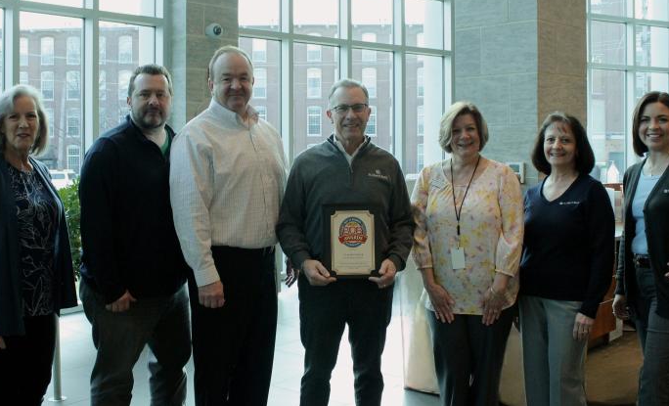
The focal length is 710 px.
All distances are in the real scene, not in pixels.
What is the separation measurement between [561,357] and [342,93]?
4.91 ft

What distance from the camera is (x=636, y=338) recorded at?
5829mm

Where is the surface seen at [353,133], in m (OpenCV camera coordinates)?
(0.08, -0.31, 3.14)

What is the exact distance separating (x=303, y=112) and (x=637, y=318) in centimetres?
622

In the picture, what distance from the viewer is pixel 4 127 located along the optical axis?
3001 mm

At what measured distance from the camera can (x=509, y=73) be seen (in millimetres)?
6006

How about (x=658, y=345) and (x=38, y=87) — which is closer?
(x=658, y=345)

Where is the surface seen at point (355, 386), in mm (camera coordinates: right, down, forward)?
(98, 844, 3309)

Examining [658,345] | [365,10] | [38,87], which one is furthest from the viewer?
[365,10]

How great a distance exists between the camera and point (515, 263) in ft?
10.2

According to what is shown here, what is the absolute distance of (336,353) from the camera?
325 centimetres

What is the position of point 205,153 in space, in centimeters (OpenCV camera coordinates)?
(-55, -22, 308)

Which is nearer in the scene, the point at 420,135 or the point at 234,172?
the point at 234,172

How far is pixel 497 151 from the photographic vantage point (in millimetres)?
6141

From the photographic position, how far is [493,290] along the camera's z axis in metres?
3.11

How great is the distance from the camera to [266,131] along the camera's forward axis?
338 cm

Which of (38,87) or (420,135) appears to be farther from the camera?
(420,135)

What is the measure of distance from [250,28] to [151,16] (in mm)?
1282

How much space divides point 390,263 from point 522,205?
0.66 m

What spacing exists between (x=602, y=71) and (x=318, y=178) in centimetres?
1045

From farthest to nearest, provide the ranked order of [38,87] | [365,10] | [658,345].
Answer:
[365,10] > [38,87] > [658,345]

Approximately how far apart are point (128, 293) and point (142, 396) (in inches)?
69.4

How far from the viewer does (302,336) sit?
3.24 meters
